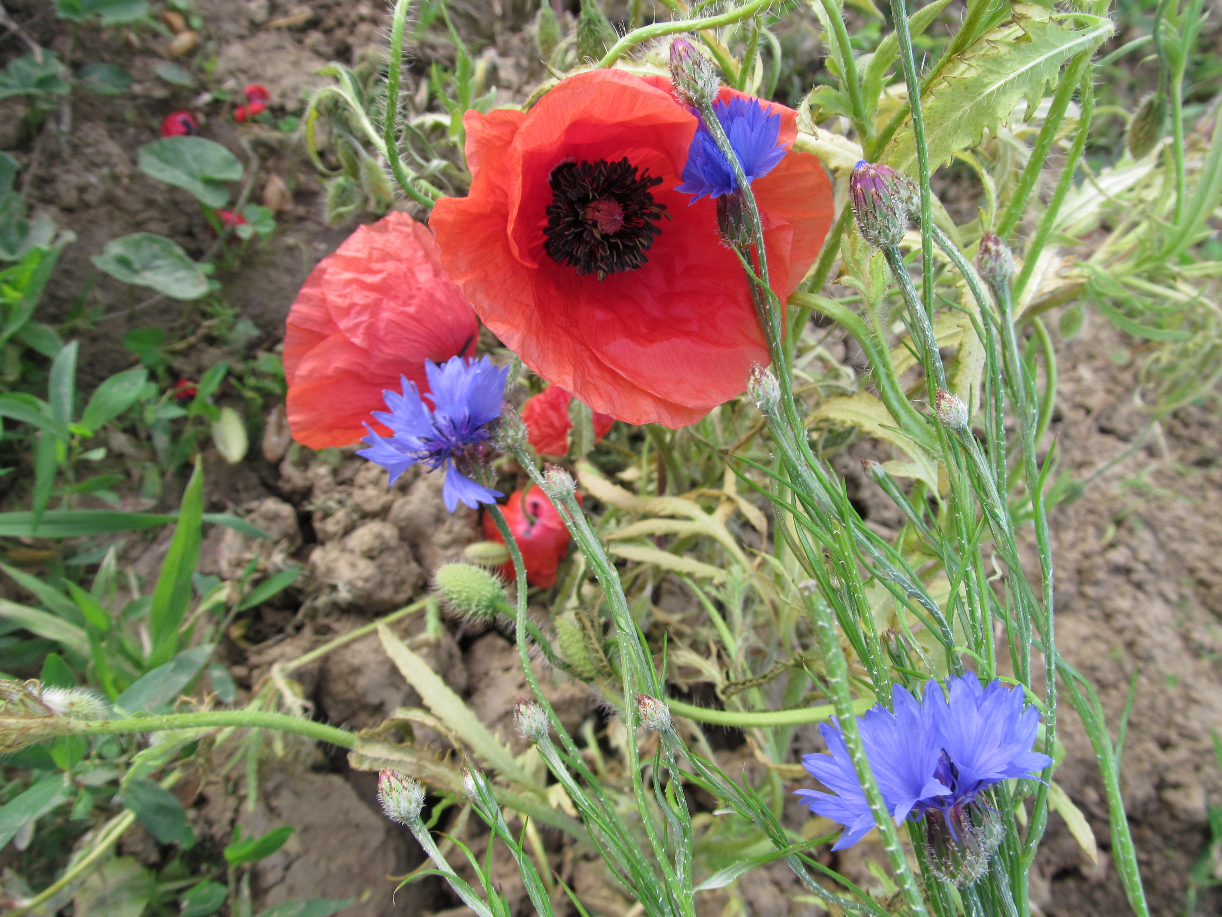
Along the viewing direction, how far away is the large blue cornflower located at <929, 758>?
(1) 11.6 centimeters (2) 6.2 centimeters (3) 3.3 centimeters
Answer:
(1) 11.6 centimeters
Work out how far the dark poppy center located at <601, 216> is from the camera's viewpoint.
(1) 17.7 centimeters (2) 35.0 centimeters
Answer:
(1) 17.7 centimeters
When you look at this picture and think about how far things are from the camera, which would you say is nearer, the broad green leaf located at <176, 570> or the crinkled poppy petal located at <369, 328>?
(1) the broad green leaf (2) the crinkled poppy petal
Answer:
(2) the crinkled poppy petal
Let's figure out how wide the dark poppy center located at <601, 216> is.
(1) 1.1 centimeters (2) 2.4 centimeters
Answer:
(2) 2.4 centimeters
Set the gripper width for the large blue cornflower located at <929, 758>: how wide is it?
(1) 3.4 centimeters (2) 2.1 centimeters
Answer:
(1) 3.4 centimeters
